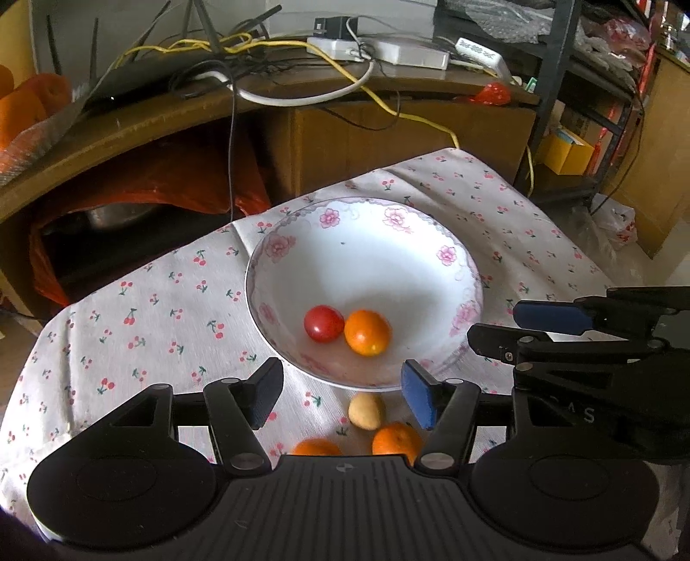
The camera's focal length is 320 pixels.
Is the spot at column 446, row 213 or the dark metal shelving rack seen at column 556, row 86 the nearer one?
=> the spot at column 446, row 213
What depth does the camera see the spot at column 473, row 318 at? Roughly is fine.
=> about 218 mm
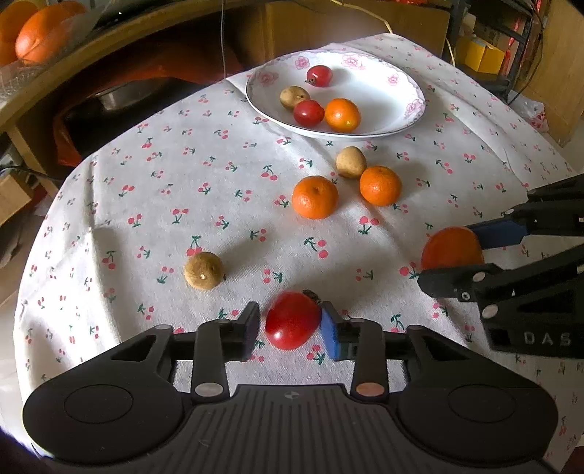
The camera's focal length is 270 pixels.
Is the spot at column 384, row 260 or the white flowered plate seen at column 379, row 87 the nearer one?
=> the spot at column 384, row 260
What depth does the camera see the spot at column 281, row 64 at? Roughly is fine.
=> about 266 mm
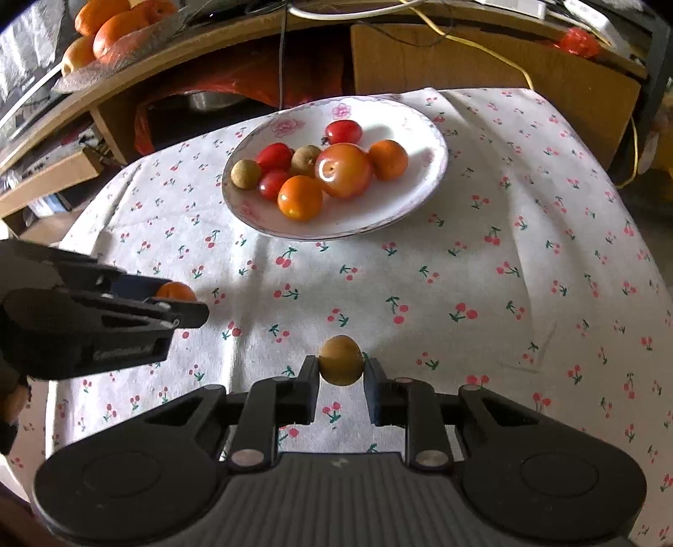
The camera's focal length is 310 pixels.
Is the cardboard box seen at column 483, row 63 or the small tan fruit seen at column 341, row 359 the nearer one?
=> the small tan fruit
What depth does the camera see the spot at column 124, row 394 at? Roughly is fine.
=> about 190 mm
